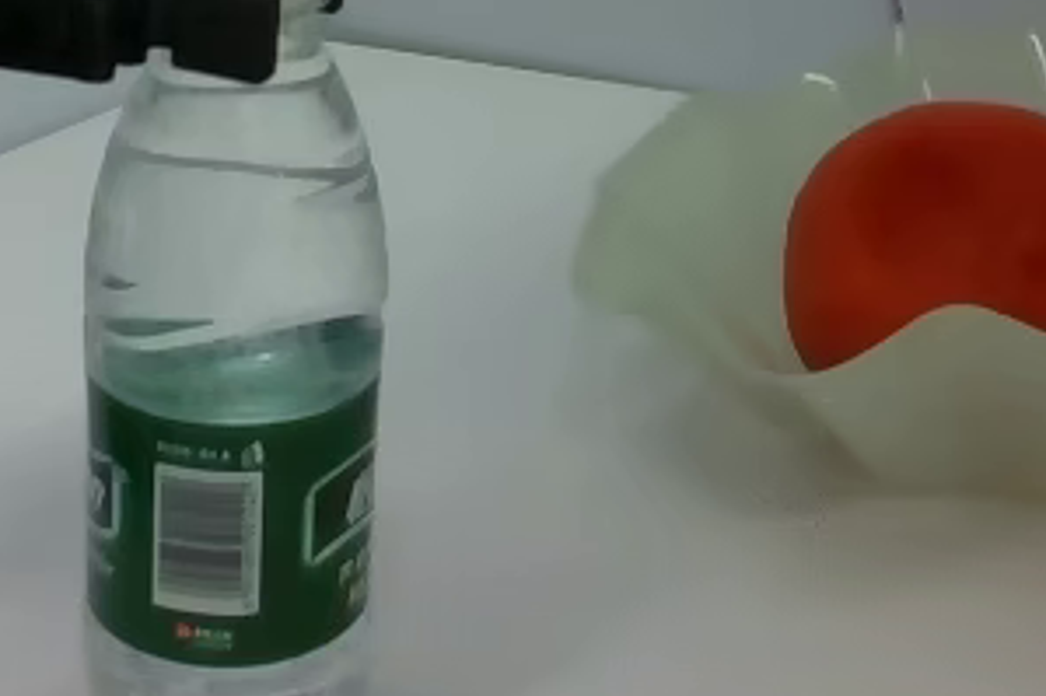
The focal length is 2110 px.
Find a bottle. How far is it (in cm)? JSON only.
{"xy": [236, 260], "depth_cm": 39.5}
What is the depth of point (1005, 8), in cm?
65.2
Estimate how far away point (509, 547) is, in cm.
50.0
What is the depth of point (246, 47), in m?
0.382
